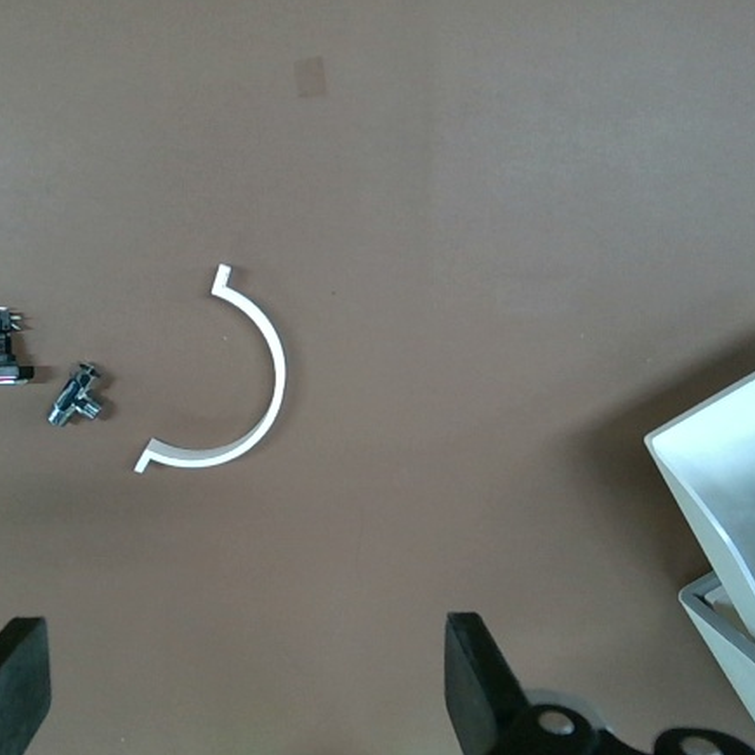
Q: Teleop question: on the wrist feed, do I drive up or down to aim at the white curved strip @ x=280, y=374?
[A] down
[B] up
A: [B]
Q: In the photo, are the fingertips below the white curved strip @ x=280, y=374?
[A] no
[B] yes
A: [B]
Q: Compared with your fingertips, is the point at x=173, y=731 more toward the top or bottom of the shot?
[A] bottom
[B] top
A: [A]
